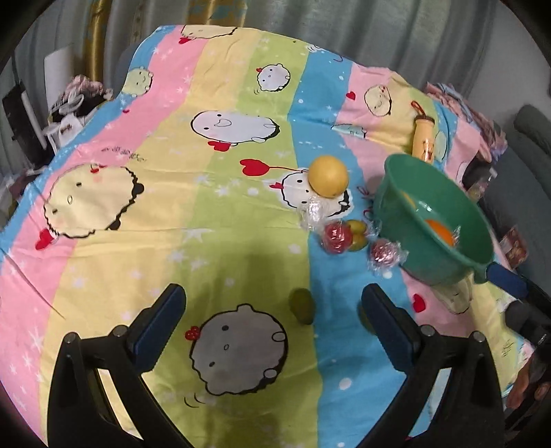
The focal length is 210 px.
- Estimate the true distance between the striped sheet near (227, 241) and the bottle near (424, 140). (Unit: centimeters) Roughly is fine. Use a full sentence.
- The real-world distance between the striped sheet near (227, 241) and the bottle near (424, 140) is approximately 57 centimeters.
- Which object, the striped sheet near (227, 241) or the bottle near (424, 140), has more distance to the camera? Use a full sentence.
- Of the two, the striped sheet near (227, 241) and the bottle near (424, 140), the farther is the bottle.
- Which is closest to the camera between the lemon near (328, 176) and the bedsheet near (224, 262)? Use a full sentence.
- Between the lemon near (328, 176) and the bedsheet near (224, 262), the one closer to the camera is the bedsheet.
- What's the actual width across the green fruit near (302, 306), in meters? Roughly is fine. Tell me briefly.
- The green fruit near (302, 306) has a width of 0.02 meters.
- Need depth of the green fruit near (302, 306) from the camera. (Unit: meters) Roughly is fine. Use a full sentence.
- The distance between the lens and the green fruit near (302, 306) is 0.16 meters.
